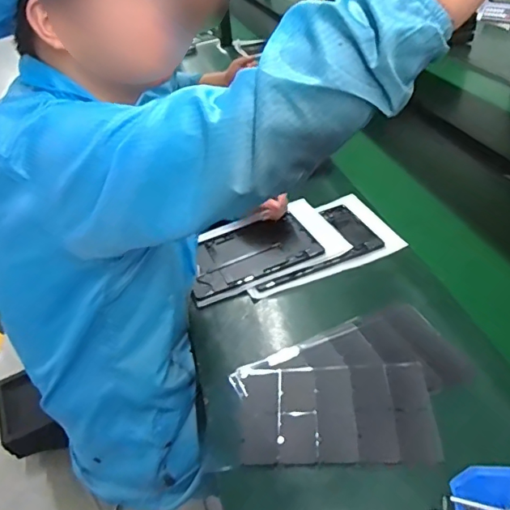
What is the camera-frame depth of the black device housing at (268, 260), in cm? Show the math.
Opposite edges: (192, 297), (315, 239)
Real size parallel to the image plane: about 24.7 cm
Apparent size = sqrt((315 - 192)^2 + (297 - 239)^2) = 136 px
Focal length: about 480 px
Distance = focal length * real size / apparent size = 480 * 24.7 / 136 = 87.2 cm
